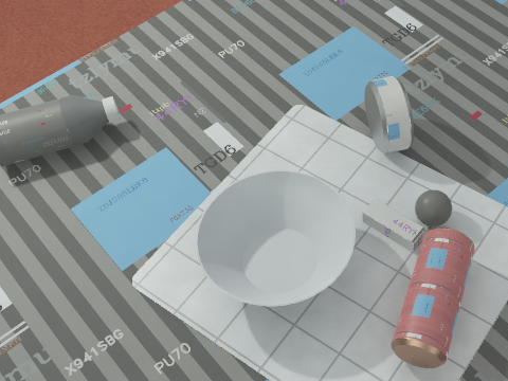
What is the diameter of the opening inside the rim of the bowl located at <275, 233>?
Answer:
6.2 inches
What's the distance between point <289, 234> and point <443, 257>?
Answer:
6.8 inches
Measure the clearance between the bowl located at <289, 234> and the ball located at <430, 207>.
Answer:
3.2 inches
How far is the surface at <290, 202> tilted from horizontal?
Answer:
51 degrees
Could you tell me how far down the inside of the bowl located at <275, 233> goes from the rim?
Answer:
2.0 inches
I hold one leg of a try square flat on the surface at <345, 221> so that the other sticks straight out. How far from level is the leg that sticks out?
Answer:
31 degrees
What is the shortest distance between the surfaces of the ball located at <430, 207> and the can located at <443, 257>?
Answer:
0.7 inches
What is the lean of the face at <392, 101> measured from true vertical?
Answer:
70 degrees
